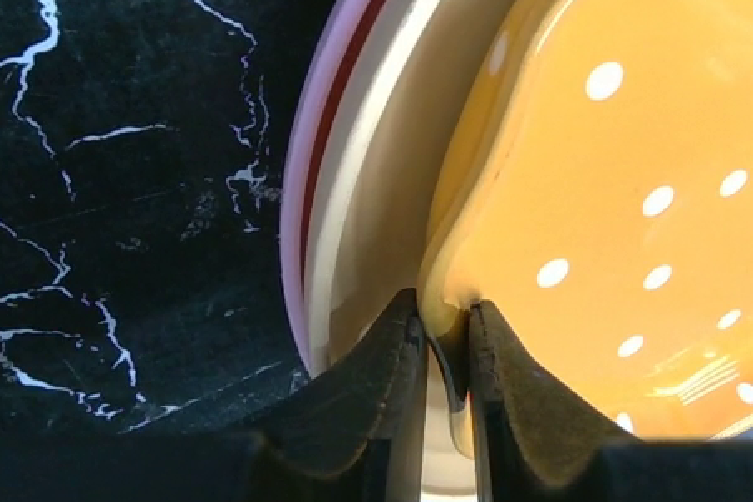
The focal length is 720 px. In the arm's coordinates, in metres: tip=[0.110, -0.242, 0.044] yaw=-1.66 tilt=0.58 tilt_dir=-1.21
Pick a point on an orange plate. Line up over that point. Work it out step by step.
Orange plate: pixel (732, 172)
Where the gripper would land: (378, 231)
Error right in the image ≈ 0.072 m
Error up in the image ≈ 0.015 m
Image right, in the arm's axes = (cos(yaw), sin(yaw)) = (cos(-1.66), sin(-1.66)) = (-0.089, -0.996)
Image up, in the arm's axes = (-sin(yaw), cos(yaw)) = (0.996, -0.089)
Move = error right × image right + error up × image up = 0.072 × (-0.089, -0.996) + 0.015 × (0.996, -0.089) = (0.009, -0.073) m
Target = tip + move = (0.110, -0.242) + (0.009, -0.073) = (0.119, -0.315) m
Length of the move = √(0.009² + (-0.073)²) = 0.074 m
Lined up already (within 0.02 m)? 0.074 ≥ 0.02, so no
